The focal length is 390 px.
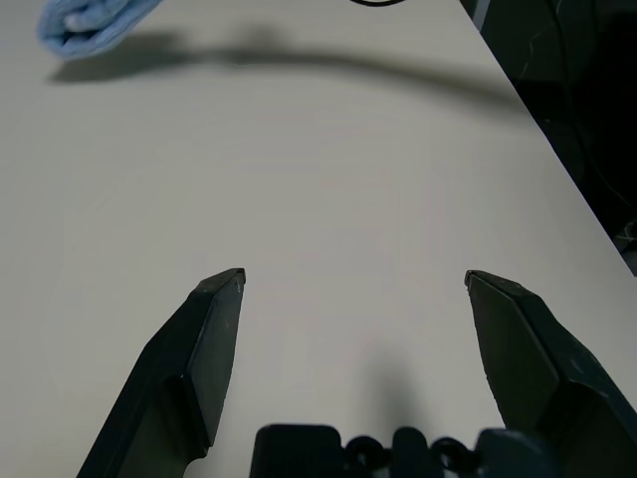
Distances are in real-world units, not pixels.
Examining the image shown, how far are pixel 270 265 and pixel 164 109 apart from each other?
0.212 meters

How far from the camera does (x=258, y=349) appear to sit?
0.182 metres

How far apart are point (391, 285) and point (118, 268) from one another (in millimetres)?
148

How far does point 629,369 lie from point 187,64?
44.9 cm

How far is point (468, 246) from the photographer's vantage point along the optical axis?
23.8 cm

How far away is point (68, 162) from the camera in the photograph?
0.282 m

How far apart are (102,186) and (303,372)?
191 mm

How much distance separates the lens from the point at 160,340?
0.081 meters

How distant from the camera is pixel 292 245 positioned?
0.231 metres

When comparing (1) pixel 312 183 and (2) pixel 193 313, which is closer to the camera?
(2) pixel 193 313

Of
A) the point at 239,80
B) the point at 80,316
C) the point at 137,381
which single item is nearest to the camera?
the point at 137,381

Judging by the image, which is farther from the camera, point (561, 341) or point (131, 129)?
point (131, 129)

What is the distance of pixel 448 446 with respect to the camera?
0.206ft

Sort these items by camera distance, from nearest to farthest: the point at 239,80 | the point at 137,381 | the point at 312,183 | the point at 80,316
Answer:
1. the point at 137,381
2. the point at 80,316
3. the point at 312,183
4. the point at 239,80

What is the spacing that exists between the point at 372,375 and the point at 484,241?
0.118 metres

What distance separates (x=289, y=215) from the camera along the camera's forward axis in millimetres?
249

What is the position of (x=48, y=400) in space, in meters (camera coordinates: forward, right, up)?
(0.161, -0.111, -0.065)

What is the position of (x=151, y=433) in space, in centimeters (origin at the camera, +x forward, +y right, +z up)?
(6.7, -2.9, -3.3)

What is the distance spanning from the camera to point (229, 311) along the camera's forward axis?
0.105 metres

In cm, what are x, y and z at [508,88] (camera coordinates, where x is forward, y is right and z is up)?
(40.5, 19.7, 16.0)

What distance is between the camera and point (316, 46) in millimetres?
472

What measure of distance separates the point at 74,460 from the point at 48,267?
0.361ft

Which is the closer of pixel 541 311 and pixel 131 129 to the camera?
pixel 541 311
